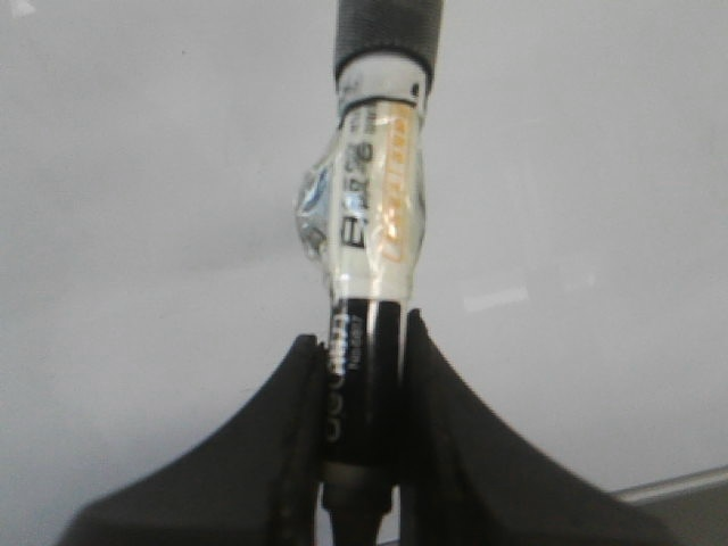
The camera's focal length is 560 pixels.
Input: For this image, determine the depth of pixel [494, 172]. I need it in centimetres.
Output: Approximately 28.3 cm.
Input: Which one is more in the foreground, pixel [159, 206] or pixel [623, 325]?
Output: It looks like pixel [159, 206] is nearer.
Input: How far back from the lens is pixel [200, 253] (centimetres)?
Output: 28.5 cm or so.
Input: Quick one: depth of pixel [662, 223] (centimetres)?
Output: Around 30.7 cm.
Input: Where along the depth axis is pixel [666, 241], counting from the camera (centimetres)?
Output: Close to 31.3 cm.
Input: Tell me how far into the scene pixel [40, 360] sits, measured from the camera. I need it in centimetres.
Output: Approximately 30.2 cm.
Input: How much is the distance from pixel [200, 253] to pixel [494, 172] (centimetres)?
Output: They're about 15.5 cm apart.
